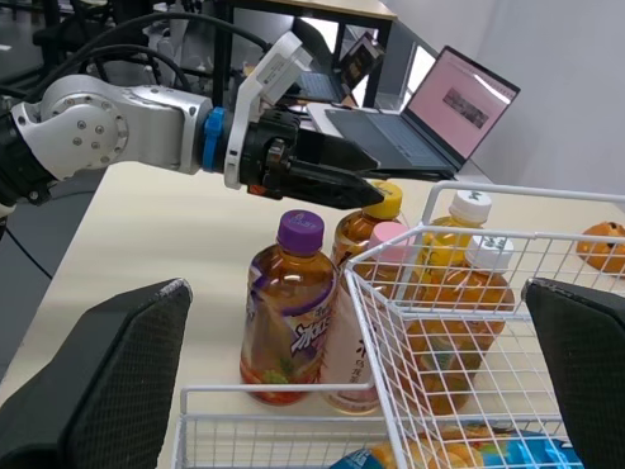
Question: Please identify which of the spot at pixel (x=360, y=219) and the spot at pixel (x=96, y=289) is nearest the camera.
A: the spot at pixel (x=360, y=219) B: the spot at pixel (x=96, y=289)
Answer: A

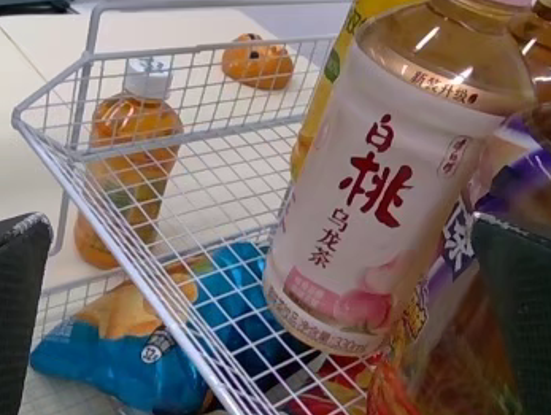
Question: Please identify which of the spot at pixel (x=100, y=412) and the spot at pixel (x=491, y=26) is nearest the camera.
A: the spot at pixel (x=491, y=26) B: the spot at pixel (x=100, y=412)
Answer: A

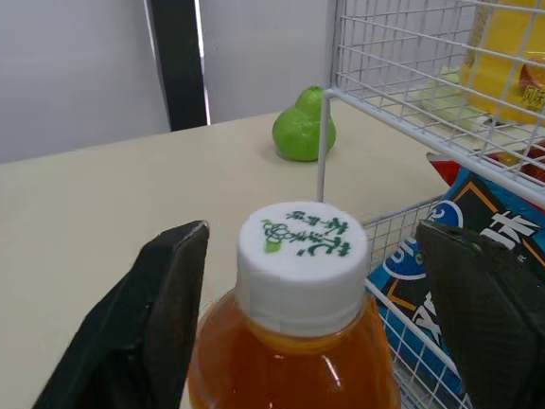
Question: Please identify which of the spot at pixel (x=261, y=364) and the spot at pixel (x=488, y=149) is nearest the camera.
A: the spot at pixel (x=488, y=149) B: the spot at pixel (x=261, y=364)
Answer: B

